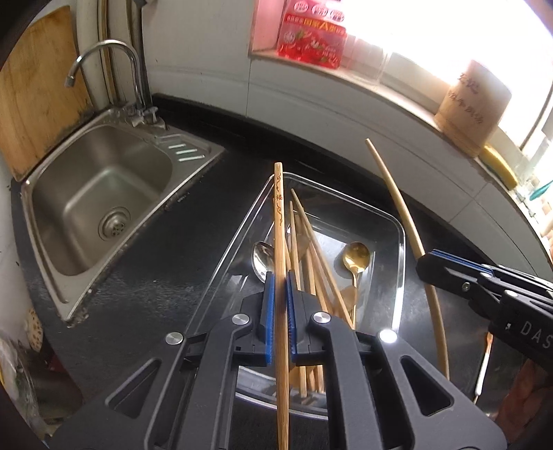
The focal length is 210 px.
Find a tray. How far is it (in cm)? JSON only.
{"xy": [340, 219], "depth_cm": 30.3}
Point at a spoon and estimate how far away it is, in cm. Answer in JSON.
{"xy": [262, 252], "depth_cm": 24.6}
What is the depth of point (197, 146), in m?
0.36
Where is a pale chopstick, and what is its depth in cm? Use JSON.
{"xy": [408, 222], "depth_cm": 13.0}
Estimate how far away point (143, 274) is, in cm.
22.5
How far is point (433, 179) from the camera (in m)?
0.28
